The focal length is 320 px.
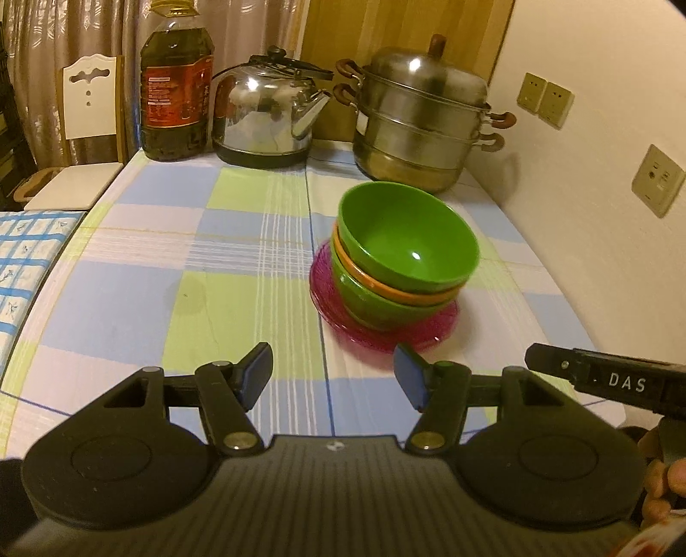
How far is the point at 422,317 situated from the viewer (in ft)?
1.026

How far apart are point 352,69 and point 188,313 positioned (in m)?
0.588

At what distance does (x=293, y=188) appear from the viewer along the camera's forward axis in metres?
0.588

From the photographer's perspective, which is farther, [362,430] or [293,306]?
[293,306]

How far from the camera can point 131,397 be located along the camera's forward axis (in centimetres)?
7.5

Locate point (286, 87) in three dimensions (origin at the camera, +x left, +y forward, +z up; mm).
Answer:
(94, 543, 355)

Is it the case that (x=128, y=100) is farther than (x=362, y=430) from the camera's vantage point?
Yes

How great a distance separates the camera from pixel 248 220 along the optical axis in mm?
494

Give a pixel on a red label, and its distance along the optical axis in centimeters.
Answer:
(176, 86), 47.9 centimeters

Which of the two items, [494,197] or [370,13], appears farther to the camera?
[494,197]

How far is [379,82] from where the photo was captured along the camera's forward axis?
1.744 feet

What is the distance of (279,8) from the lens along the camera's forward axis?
43.90 inches

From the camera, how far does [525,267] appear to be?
0.538 metres

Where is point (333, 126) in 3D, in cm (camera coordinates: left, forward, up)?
(0.3, 76.2, 37.1)

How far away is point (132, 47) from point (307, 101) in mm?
1341

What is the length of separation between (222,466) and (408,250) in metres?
0.346

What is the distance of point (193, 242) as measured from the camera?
43.1 cm

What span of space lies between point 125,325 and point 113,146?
1.575 m
